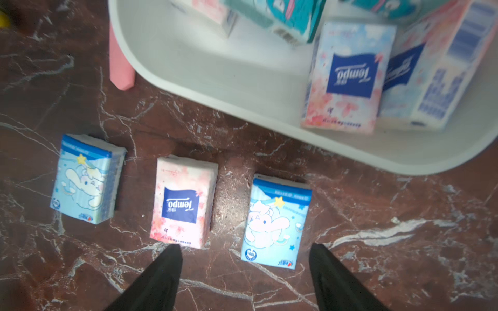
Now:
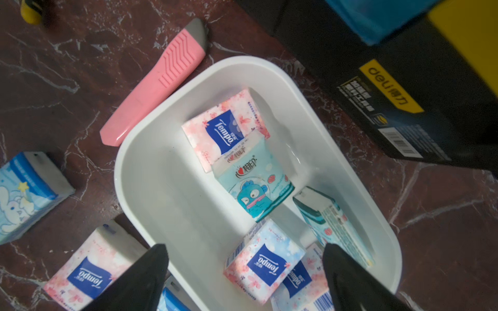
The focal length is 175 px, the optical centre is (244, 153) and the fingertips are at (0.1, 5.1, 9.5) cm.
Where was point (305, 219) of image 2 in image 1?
[365, 7]
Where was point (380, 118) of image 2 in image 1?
out of view
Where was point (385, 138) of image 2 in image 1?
out of view
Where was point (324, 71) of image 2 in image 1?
out of view
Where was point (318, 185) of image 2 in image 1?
out of view
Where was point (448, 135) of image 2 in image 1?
out of view
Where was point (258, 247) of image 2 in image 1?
[328, 64]
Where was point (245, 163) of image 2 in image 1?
out of view
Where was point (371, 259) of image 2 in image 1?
out of view
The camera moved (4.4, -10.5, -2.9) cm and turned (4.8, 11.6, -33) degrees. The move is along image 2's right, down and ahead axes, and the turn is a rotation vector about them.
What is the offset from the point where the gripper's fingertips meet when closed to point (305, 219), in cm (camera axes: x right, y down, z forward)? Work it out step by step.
In image 1: (365, 7)
Lens distortion: small, but non-square pixels can throw off triangulation
Depth: about 19.2 cm
Right of the camera: about 6.7 cm
Down from the camera: about 6.8 cm
From the fingertips = (right, down, depth) - fingertips = (6.7, 6.8, 19.2) - (0.1, 5.1, 9.5) = (6.6, 1.7, 9.7) cm
Would the fingertips close on that exact spot? no
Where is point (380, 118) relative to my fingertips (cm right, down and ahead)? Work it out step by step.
In image 1: out of view, so can't triangulate
Depth: about 16.9 cm
Right of the camera: about 13.2 cm
Down from the camera: about -3.1 cm
From the fingertips = (right, down, depth) - fingertips = (13.2, -3.1, 16.9) - (0.1, 5.1, 9.5) = (13.1, -8.2, 7.4) cm
Would the fingertips close on that exact spot? no
